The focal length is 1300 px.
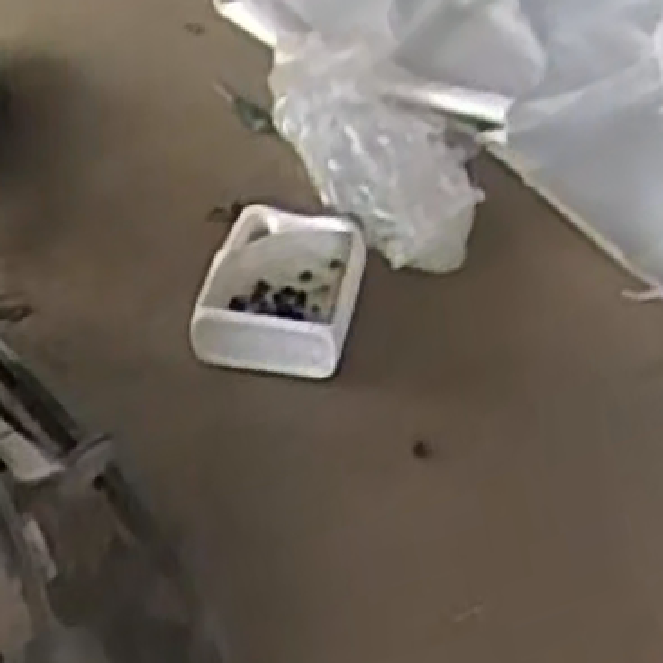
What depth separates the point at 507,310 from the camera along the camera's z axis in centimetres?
192.3

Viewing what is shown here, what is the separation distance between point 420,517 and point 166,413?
39.7 centimetres

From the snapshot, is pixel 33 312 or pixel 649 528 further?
pixel 33 312

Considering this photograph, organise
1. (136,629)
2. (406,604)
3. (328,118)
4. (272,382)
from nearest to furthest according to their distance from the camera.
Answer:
(136,629), (406,604), (272,382), (328,118)

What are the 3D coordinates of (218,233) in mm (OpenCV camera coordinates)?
(-183, -158, 2107)

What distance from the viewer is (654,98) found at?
2.32 m

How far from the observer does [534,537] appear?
5.464 feet

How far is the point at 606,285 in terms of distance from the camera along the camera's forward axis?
1.98 metres

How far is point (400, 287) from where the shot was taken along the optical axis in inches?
76.02

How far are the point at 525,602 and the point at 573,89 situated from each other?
1068 mm

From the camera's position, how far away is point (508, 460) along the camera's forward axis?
1755 mm

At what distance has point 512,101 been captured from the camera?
225.8cm

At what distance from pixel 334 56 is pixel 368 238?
0.46m

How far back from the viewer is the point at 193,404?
1.84 meters

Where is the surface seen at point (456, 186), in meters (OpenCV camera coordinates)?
(0.195, -0.226, 2.084)

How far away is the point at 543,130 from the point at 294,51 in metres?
0.48

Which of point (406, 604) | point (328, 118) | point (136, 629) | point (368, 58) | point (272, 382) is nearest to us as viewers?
point (136, 629)

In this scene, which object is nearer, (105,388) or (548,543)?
(548,543)

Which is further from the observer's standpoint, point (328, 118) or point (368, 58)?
point (368, 58)

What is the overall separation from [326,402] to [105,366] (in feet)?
1.15

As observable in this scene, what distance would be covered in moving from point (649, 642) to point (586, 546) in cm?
14.4

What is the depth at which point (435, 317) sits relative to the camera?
190.7cm

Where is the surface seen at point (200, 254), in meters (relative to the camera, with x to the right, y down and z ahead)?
(-0.209, -0.122, 2.078)
